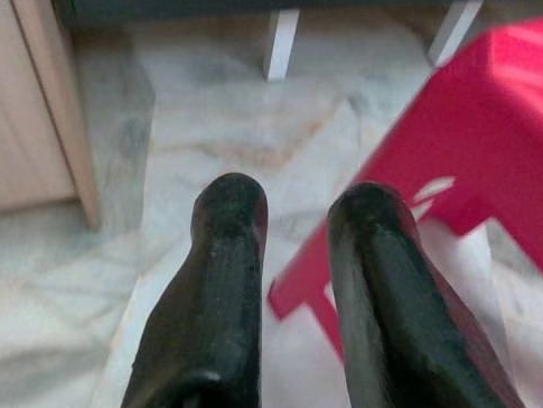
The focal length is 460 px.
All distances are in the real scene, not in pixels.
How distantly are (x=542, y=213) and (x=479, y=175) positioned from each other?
0.04 m

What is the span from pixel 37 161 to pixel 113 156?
0.24 meters

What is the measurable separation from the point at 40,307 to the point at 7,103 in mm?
286

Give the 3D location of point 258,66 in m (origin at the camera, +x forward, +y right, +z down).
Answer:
(0.911, -0.027, -0.278)

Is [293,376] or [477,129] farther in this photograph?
[293,376]

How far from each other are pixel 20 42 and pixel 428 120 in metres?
0.34

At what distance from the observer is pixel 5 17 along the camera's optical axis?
35.9 cm

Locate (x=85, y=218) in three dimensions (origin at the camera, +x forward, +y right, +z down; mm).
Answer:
(668, -274, 20)

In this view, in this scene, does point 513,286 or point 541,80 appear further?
point 513,286

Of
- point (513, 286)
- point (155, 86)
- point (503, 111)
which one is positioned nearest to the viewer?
point (503, 111)

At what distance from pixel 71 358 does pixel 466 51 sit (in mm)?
548

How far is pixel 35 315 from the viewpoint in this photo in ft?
1.92

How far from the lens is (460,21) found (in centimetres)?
91.5

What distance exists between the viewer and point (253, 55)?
92.7 cm

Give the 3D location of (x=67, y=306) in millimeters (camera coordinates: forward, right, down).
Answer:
(597, -268, 135)

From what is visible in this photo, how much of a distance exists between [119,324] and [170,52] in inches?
21.55

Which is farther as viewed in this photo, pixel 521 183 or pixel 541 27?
pixel 541 27

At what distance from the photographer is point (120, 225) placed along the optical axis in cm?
67.2

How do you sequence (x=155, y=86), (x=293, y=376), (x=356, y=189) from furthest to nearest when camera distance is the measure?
(x=155, y=86) → (x=293, y=376) → (x=356, y=189)

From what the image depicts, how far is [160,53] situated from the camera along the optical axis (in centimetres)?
88.6

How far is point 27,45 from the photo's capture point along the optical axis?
1.273ft

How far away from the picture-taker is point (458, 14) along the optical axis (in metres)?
0.90

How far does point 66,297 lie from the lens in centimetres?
60.2
